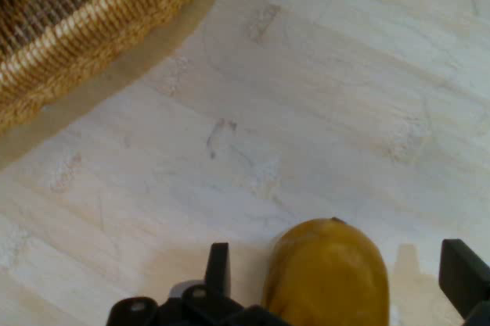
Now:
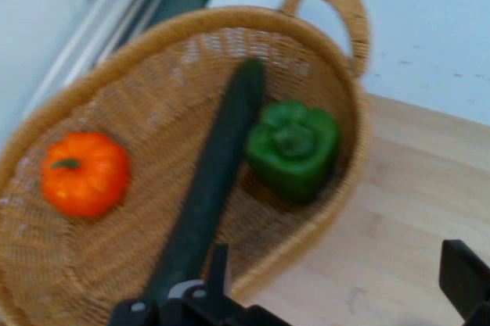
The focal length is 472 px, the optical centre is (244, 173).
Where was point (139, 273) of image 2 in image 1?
out of view
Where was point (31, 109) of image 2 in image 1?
out of view
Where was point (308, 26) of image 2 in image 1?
out of view
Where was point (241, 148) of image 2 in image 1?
out of view
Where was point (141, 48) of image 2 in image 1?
out of view
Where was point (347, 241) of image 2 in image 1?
[220, 47]
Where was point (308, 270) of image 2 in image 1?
[152, 88]
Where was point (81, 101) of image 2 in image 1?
out of view
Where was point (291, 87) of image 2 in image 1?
out of view
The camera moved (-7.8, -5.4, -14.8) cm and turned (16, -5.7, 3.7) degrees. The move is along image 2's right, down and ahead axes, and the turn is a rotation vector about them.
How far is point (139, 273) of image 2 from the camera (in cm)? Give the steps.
Same point in image 1: out of view, so can't triangulate
Depth by eye ~ 42.7 cm
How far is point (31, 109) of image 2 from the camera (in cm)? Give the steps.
Same point in image 1: out of view, so can't triangulate
Depth by eye ~ 56.5 cm
